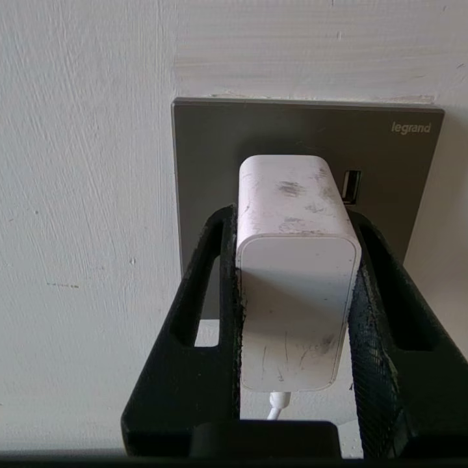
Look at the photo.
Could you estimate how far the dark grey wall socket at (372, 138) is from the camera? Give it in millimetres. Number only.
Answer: 137
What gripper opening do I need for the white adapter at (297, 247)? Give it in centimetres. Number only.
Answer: 2.8
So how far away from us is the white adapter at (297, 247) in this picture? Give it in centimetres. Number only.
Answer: 9.8
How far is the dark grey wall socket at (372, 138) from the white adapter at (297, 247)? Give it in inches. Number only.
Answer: 2.3
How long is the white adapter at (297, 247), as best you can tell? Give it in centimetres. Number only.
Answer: 7.1
